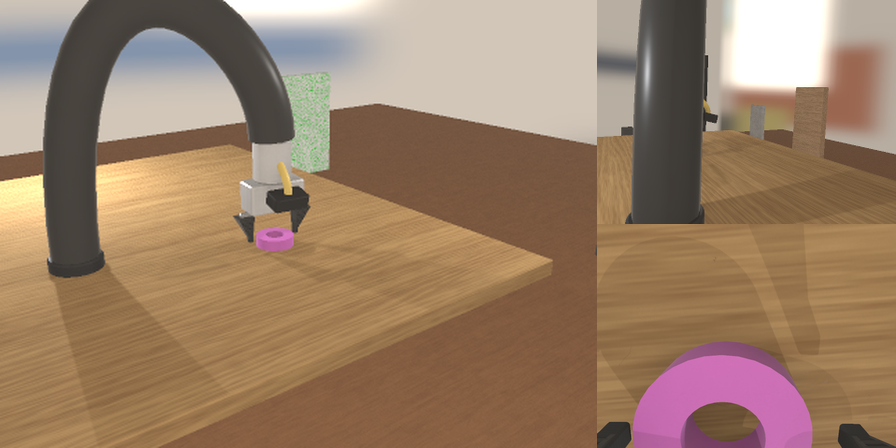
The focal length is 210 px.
Prompt: How far does the point at [602, 414] lie from the point of view of this shot? I need it in millimetres. A rough figure will do. Number only.
Response: 99

Prompt: How far does the point at [879, 396] lie from the point of view of this shot? I need it in millimetres. A rough figure will do. Number only.
Response: 98

Prompt: How far does the point at [858, 408] lie from the point of view of this shot? I need it in millimetres. A rough figure will do. Number only.
Response: 99

Prompt: How far does the point at [759, 426] lie from the point of view of this shot? I need it in millimetres. A rough figure will do. Number only.
Response: 97

